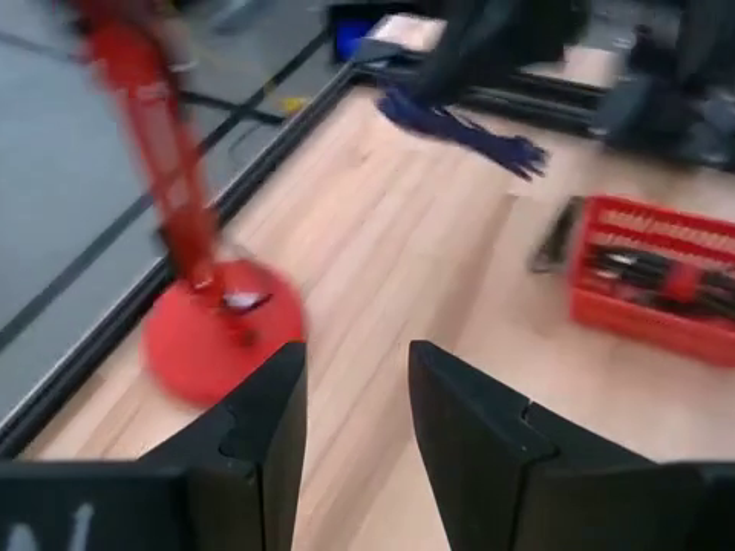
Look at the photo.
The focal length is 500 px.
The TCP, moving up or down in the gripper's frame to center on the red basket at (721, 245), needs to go 56 millimeters down.
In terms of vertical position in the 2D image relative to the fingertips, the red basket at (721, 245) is further up.
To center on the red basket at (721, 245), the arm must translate right.
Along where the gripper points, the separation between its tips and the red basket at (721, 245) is 298 millimeters.
